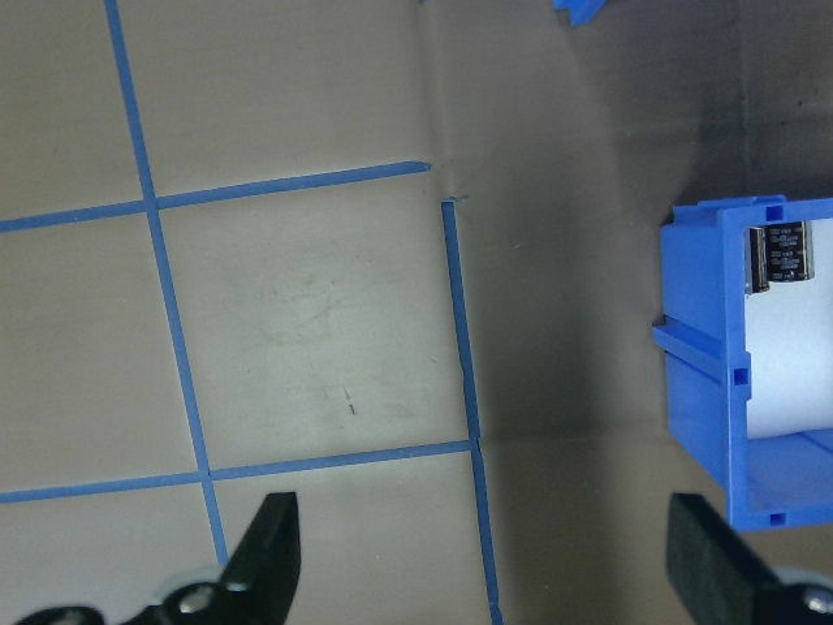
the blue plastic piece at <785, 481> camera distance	0.437 metres
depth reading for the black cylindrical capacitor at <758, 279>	0.465 metres
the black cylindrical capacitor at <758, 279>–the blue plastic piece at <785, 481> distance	0.151 metres
